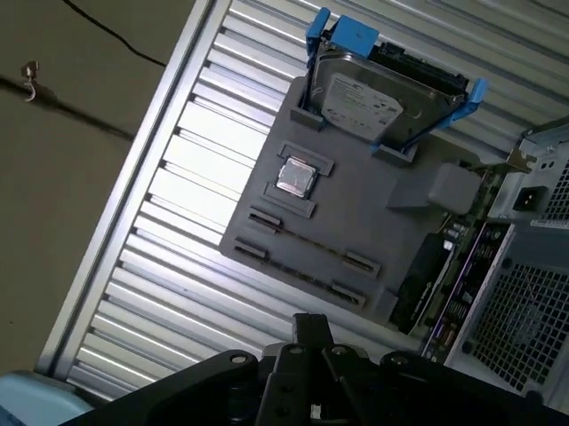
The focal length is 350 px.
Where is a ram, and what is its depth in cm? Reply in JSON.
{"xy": [431, 261], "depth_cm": 30.4}
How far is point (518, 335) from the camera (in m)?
0.257
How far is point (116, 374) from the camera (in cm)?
38.4
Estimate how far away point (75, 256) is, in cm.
115.6
